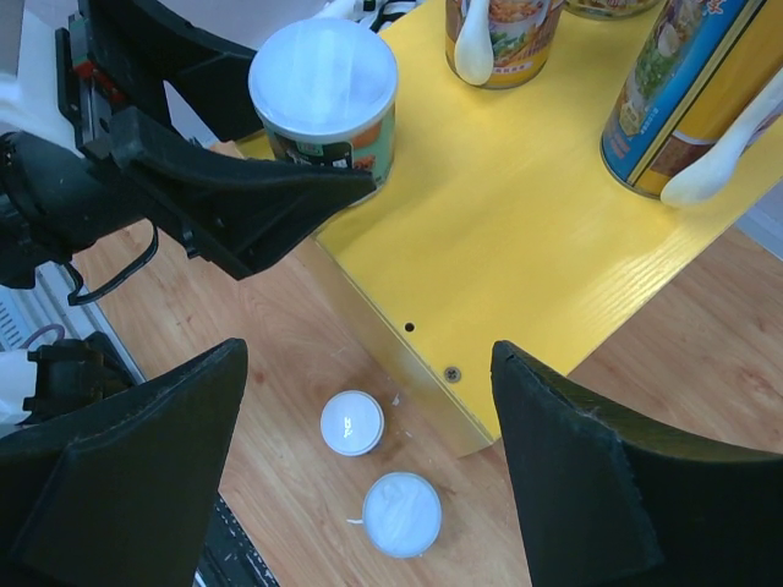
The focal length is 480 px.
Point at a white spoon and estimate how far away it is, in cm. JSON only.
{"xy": [474, 60], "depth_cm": 26.6}
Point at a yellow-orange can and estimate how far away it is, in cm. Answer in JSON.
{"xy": [711, 54], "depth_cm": 17.9}
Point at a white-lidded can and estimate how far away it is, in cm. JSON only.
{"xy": [324, 78], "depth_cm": 21.4}
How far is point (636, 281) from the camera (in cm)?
24.2
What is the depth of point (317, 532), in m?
0.53
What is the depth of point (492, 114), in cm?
28.7
